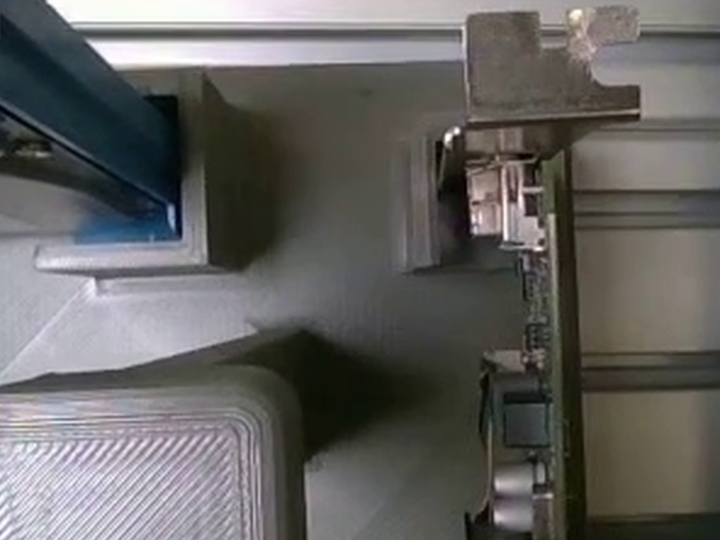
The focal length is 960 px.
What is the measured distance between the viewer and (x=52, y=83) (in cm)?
12.2

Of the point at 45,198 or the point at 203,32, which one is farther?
the point at 203,32

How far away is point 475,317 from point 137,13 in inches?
4.21

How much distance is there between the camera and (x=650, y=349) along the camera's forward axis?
0.225m

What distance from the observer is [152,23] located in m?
0.231

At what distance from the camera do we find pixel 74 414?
0.269ft

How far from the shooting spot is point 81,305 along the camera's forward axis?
223mm

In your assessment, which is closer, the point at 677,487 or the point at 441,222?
the point at 441,222

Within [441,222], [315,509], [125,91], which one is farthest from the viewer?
[315,509]

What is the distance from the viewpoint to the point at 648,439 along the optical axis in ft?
0.735

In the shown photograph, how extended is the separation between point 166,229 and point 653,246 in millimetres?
114

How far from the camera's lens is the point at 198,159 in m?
0.187

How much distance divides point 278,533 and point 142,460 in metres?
0.013

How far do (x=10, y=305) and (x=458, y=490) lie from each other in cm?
11.0

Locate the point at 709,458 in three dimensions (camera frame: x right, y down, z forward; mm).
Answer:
(84, 45, 223)

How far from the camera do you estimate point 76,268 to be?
0.654ft

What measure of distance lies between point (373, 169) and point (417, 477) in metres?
0.072

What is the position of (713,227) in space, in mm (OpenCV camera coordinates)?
(86, -10, 226)

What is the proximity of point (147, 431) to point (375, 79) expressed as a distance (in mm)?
156

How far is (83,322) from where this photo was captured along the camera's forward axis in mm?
222

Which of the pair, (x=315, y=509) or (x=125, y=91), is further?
(x=315, y=509)

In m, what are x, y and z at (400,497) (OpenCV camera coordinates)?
(0.009, 0.052, 0.219)

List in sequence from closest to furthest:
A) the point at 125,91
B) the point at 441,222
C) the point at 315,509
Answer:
the point at 125,91
the point at 441,222
the point at 315,509
